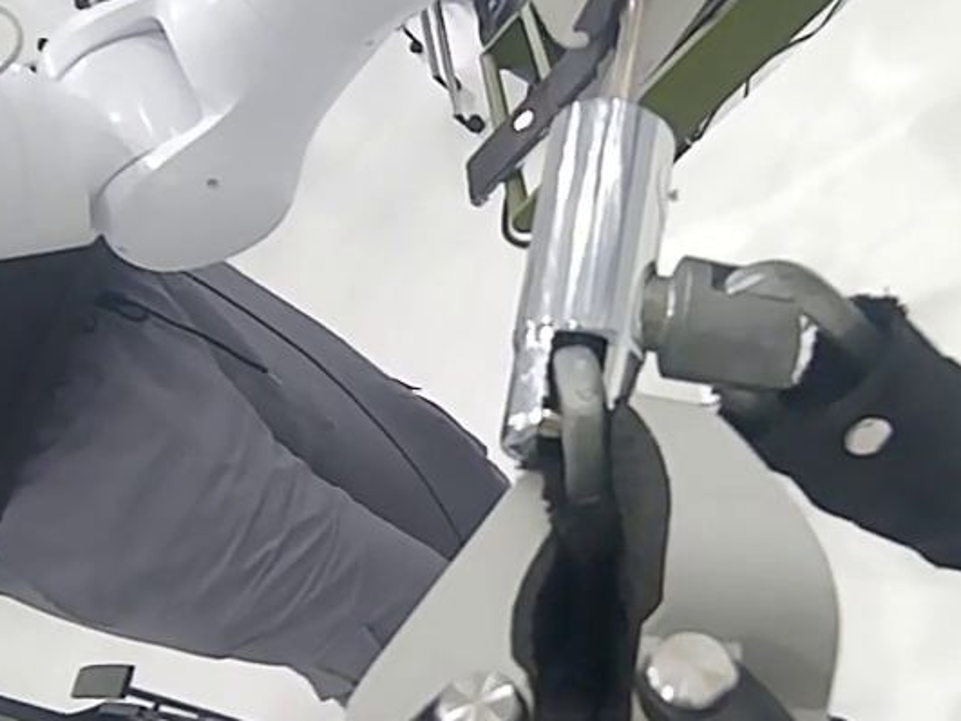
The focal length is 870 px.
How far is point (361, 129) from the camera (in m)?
3.853
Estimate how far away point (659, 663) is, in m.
0.087
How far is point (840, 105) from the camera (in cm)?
49.6
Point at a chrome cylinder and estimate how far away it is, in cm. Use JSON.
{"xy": [607, 182], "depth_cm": 12.1}
